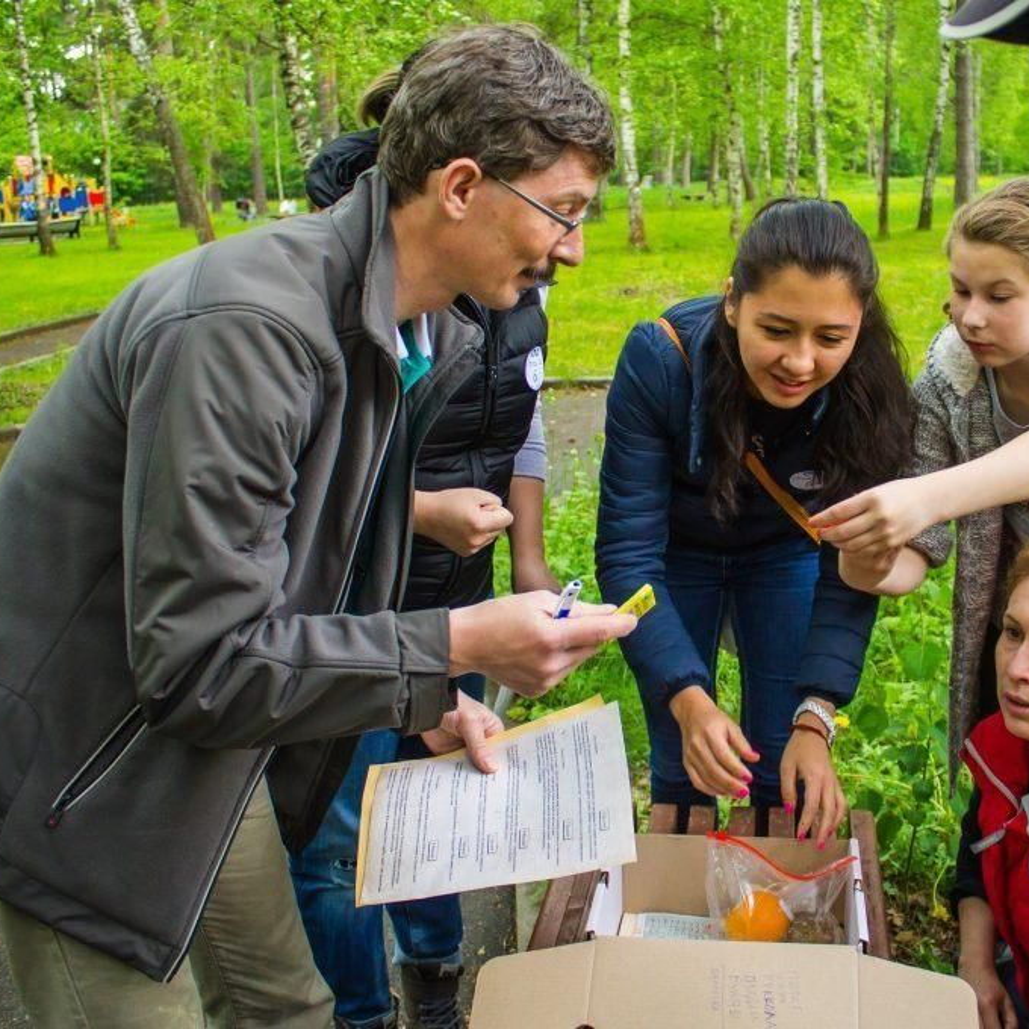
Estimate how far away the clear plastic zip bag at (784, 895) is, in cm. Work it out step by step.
Opposite edges: (706, 888), (852, 889)
Real size ≈ 27.5 cm
Size in the image = sqrt((852 - 706)^2 + (889 - 888)^2) = 146 px
Focal length ≈ 1160 px
Distance from the camera = focal length * real size / size in the image = 1160 * 27.5 / 146 = 218.5 cm
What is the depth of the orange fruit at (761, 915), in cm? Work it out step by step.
Opposite edges: (723, 919), (791, 919)
Real size ≈ 12.2 cm
Size in the image = 791 - 723 = 68 px
Distance from the camera = focal length * real size / size in the image = 1160 * 12.2 / 68 = 208.1 cm
